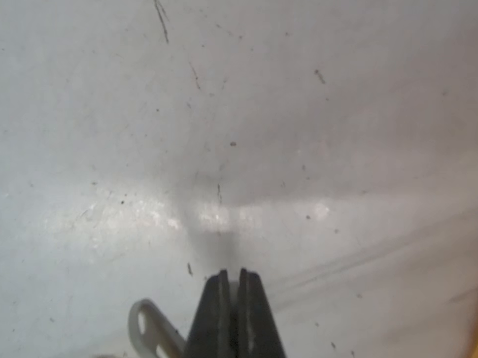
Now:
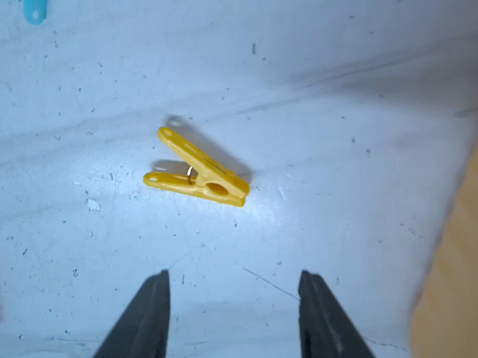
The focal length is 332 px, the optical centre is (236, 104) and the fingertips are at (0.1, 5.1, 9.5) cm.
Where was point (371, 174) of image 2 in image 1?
out of view
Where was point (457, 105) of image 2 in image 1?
[449, 291]
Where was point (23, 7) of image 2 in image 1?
out of view
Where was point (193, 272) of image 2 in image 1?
out of view
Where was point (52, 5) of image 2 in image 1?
out of view
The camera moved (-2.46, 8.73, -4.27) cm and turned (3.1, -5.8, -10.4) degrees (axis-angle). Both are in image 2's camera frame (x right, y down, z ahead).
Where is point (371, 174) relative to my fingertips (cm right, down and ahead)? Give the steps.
Match in image 1: out of view, so can't triangulate
Estimated depth ≈ 16.9 cm
Right of the camera ≈ 6.9 cm
Down from the camera ≈ 3.3 cm
Offset = (right, down, depth) - fingertips = (6.9, 3.3, 16.9) - (0.1, 5.1, 9.5) = (6.8, -1.8, 7.4) cm
If I closed now, would that point be between the fingertips? no
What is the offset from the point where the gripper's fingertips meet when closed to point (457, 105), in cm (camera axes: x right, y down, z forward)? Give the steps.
Match in image 1: (449, 291)
Lens distortion: small
Corrected for the turn = (449, 291) rotated by (-3.1, 5.8, 10.4) degrees = (465, 373)
Shift in y = 373 - 105 = 268 px
Pixels from centre = 373 - 104 = 269 px
Depth = (focal length * move down - pixels from centre * move ahead) / shift = (332 * 8.73 - 269 * (-4.27)) / 268 = (2898.36 - (-1148.63)) / 268 = 4046.99 / 268 = 15.1 cm
Right of the camera = (x - centre x) * depth / focal length = (457 - 236) * 15.1 / 332 = 10.1 cm
Down from the camera = (y - centre y) * depth / focal length = (105 - 104) * 15.1 / 332 = 0.0 cm
Offset = (right, down, depth) - fingertips = (10.1, 0.0, 15.1) - (0.1, 5.1, 9.5) = (10.0, -5.1, 5.6) cm
If I closed now, would that point be between the fingertips? no
